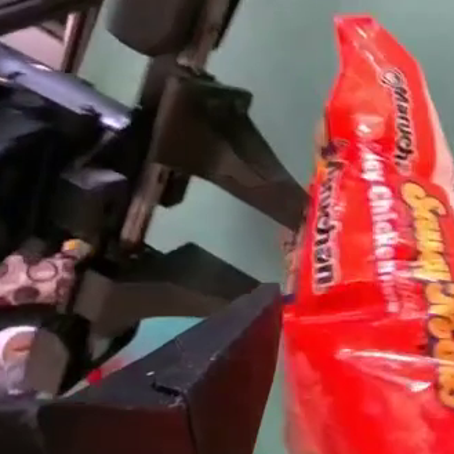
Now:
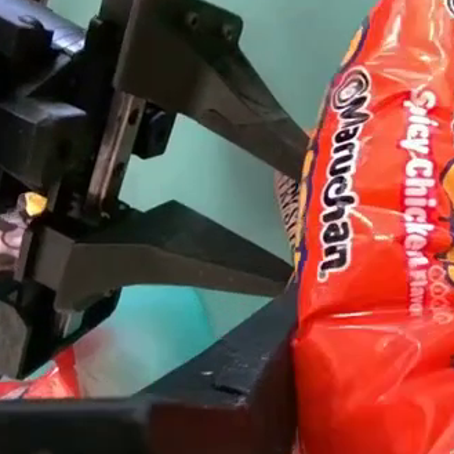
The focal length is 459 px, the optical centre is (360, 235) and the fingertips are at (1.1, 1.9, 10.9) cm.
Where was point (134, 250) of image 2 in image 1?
[158, 287]
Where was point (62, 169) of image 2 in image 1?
[105, 222]
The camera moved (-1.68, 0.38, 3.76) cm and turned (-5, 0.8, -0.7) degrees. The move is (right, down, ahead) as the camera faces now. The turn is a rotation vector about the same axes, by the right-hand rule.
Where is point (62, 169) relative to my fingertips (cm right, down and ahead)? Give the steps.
Match in image 1: (105, 222)
Lens distortion: too large to triangulate
Depth by eye ≈ 13.2 cm
Right of the camera = (x - centre x) × depth / focal length = (62 - 360) × 13.2 / 459 = -8.6 cm
Down from the camera = (y - centre y) × depth / focal length = (169 - 235) × 13.2 / 459 = -1.9 cm
Offset = (right, down, depth) - fingertips = (-8.6, -1.9, 13.2) - (1.1, 1.9, 10.9) = (-9.7, -3.8, 2.3) cm
Between the fingers? no
